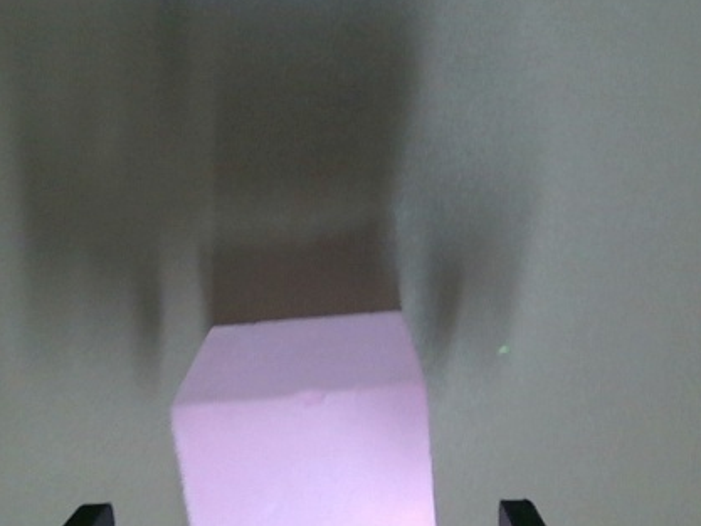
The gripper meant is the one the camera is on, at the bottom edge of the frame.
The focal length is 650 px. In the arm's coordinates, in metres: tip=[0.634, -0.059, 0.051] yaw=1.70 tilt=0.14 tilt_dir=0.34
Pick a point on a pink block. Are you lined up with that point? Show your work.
Pink block: pixel (306, 483)
Going straight down, the gripper lands at: (309, 511)
Gap right in the picture ≈ -0.001 m
Gap up in the picture ≈ 0.011 m
Picture right, in the arm's axes = (cos(yaw), sin(yaw)) = (cos(1.70), sin(1.70)) = (-0.129, 0.992)
Picture up, in the arm's axes = (-sin(yaw), cos(yaw)) = (-0.992, -0.129)
Move = gap right × picture right + gap up × picture up = -0.001 × (-0.129, 0.992) + 0.011 × (-0.992, -0.129) = (-0.011, -0.002) m
Goal = tip + move = (0.634, -0.059) + (-0.011, -0.002) = (0.623, -0.061) m
Distance to move = √((-0.011)² + (-0.002)²) = 0.011 m
Lined up (within 0.02 m)? 0.011 < 0.02, so yes
